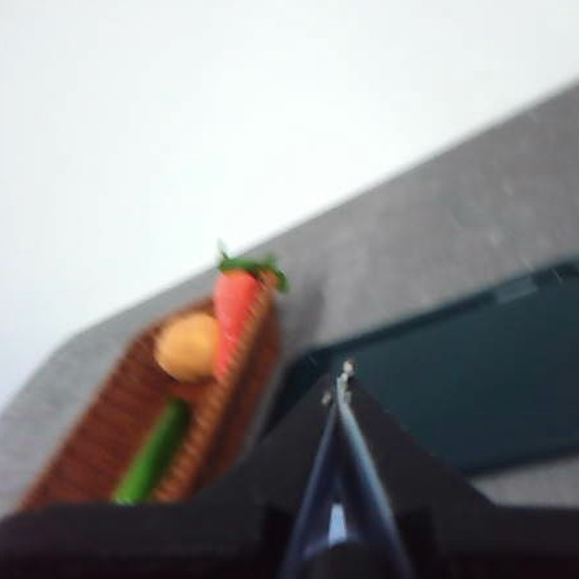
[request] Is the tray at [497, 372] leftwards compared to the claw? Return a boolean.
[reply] False
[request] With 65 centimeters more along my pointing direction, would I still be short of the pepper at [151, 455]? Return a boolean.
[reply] False
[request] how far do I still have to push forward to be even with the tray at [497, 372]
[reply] Roughly 8.9 inches
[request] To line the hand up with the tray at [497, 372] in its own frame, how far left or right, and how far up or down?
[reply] 4.0 inches right, 4.8 inches down
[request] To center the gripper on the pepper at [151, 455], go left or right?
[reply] Left
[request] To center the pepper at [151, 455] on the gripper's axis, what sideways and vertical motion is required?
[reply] 5.9 inches left, 9.1 inches down
